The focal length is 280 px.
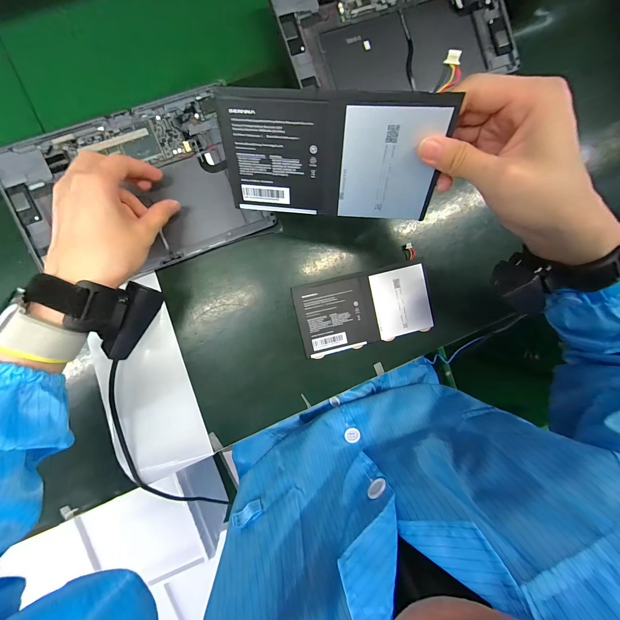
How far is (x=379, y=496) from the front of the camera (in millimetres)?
236

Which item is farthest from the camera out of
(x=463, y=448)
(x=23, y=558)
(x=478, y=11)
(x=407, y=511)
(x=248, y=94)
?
(x=23, y=558)

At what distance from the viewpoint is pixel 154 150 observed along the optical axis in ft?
0.993

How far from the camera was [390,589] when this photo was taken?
17.0 centimetres

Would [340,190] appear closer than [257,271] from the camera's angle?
Yes

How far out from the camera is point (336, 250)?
339mm

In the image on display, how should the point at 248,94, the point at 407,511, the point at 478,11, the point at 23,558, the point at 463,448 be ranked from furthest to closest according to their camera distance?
the point at 23,558
the point at 478,11
the point at 463,448
the point at 407,511
the point at 248,94

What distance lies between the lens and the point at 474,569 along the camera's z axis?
0.554 feet

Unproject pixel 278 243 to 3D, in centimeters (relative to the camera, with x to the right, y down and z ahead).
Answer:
(-3.8, -7.9, 32.6)

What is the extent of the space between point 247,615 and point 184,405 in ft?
0.651

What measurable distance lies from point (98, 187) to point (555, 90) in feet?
1.040

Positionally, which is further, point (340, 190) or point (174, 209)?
point (174, 209)

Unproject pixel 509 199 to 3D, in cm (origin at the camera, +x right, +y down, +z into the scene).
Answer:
(14.2, -7.9, 19.6)

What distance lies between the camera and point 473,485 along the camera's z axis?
0.810 feet

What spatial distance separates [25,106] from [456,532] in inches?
22.57

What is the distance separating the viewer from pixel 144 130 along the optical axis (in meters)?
0.300

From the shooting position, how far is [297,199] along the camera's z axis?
24.5 cm

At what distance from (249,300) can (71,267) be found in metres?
0.165

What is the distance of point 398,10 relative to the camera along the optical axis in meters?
0.303

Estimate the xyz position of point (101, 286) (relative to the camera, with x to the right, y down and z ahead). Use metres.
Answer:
(-0.155, -0.017, 0.205)

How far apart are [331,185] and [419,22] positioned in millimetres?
248

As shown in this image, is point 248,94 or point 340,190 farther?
point 340,190

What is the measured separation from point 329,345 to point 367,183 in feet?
0.622
